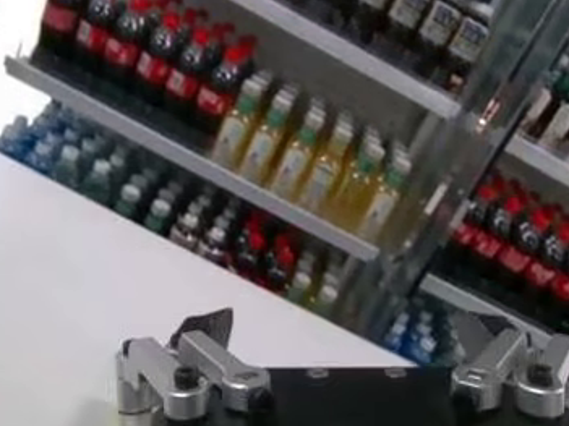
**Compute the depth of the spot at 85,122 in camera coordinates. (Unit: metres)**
approximately 1.347 m

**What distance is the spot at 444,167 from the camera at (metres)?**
approximately 1.040 m

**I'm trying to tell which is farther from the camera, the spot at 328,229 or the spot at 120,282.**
the spot at 328,229

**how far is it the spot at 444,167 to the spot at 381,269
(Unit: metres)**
approximately 0.254 m

